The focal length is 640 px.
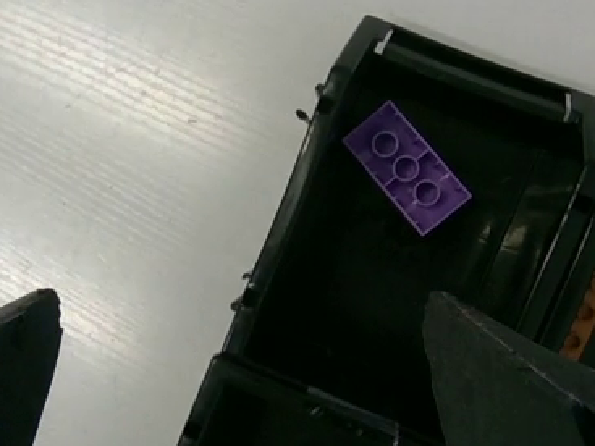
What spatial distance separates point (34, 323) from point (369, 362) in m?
0.243

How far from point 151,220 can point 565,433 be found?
302 millimetres

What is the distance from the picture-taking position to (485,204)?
13.49 inches

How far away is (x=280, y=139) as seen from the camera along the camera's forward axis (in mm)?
351

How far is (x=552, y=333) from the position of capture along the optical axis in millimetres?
266

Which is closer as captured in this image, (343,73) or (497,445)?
(497,445)

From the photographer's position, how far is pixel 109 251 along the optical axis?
0.360 m

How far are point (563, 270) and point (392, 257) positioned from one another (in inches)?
3.91

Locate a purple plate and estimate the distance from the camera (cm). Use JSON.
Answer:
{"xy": [409, 167], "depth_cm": 32.9}

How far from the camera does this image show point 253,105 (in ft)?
1.155

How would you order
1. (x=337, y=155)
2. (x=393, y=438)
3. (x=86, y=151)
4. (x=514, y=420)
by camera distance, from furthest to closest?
(x=86, y=151) > (x=337, y=155) > (x=393, y=438) > (x=514, y=420)

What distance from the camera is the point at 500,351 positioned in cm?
10.4

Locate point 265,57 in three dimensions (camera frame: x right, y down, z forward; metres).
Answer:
(-0.018, -0.091, 0.351)

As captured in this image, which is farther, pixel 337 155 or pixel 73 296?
pixel 73 296

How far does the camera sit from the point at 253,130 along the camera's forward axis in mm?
352

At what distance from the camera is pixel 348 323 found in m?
0.348

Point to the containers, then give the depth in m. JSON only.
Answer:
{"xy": [354, 296], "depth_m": 0.347}

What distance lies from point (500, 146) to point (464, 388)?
0.244m

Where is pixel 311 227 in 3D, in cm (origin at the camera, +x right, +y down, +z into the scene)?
(0.7, 0.2, 34.4)
